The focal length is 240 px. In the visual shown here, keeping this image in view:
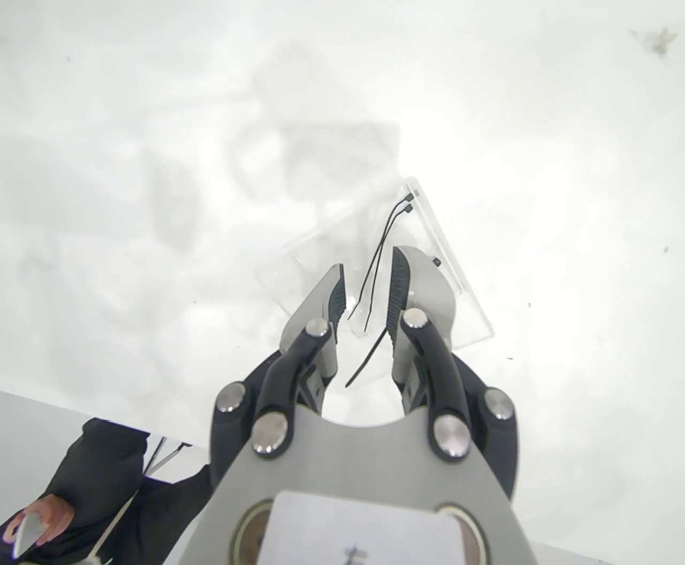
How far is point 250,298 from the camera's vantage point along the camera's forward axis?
17.8cm

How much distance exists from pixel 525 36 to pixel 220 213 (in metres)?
0.188

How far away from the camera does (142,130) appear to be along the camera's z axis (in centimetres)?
14.0

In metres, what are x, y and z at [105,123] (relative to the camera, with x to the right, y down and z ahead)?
(-0.151, -0.082, 0.140)

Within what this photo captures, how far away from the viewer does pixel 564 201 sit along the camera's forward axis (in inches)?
5.35

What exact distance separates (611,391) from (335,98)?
0.929ft

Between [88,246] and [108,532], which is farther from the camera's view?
[108,532]

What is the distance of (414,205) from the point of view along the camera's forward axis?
0.471ft

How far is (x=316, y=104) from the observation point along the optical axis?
128mm

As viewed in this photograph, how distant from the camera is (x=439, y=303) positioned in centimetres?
9.7

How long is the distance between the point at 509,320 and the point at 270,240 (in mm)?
175

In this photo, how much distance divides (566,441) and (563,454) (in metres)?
0.017

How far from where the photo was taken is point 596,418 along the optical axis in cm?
19.4

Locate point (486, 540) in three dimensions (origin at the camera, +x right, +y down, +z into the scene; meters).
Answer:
(0.025, 0.056, 0.048)

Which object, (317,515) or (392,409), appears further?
(392,409)

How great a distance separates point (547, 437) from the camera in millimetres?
207

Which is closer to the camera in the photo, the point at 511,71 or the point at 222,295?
the point at 511,71
